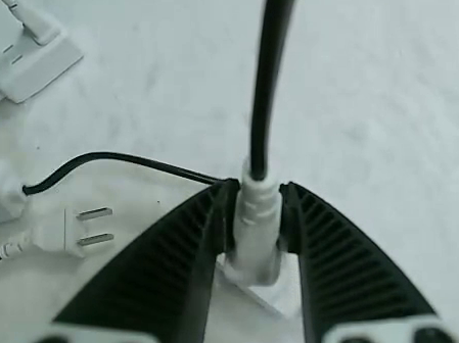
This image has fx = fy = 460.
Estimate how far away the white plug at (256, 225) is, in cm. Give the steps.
Actual size: about 1.3 cm
Edges: (234, 220), (279, 230)
Size in the image = sqrt((279 - 234)^2 + (230 - 220)^2) = 46 px
Depth = focal length * actual size / size in the image = 460 * 1.3 / 46 = 13.0 cm
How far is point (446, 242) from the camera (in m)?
0.187
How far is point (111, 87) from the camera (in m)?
0.255
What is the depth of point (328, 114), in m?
0.223
